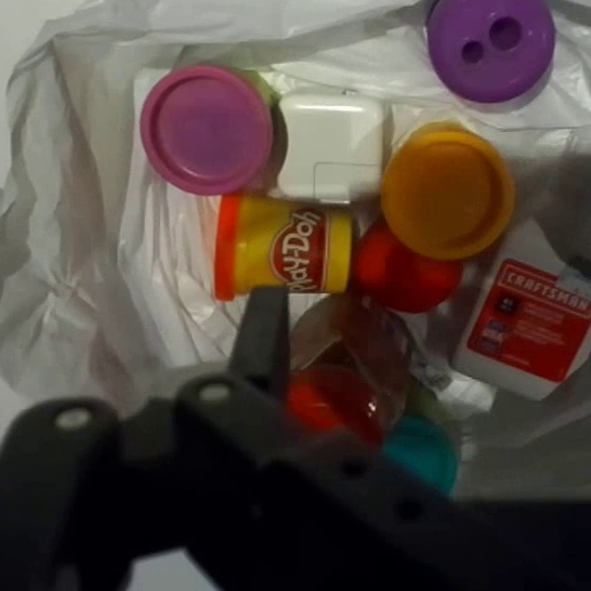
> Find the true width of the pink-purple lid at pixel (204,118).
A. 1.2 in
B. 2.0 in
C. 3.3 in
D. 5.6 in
B
